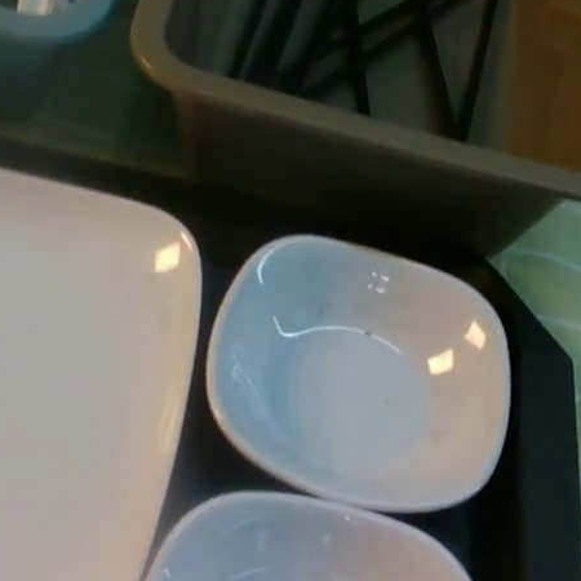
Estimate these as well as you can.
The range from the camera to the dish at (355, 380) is 501 millimetres.
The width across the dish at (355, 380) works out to 125 millimetres.
